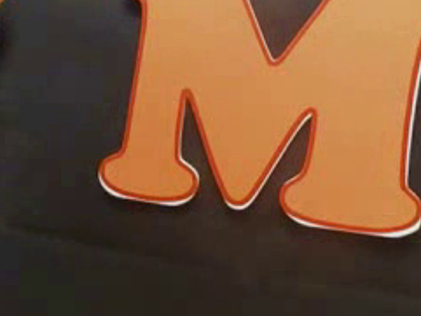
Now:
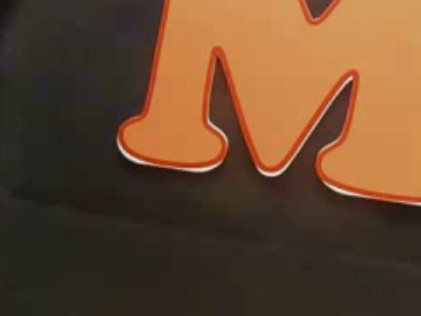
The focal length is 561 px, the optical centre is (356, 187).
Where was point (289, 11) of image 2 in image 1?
[250, 53]
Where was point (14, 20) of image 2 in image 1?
[7, 63]
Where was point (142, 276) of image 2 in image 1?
[126, 303]
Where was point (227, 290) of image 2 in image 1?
out of view
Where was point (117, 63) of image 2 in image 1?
[99, 104]
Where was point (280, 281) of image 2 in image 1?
[253, 309]
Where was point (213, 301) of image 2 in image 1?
out of view
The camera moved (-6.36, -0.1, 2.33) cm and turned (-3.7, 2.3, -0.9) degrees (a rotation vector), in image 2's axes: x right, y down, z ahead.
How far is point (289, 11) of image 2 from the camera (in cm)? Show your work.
Same point in image 1: (250, 53)
Lens distortion: too large to triangulate
Estimated depth ≈ 53.5 cm
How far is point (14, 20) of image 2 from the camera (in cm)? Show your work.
Same point in image 1: (7, 63)
Lens distortion: too large to triangulate
Estimated depth ≈ 55.4 cm
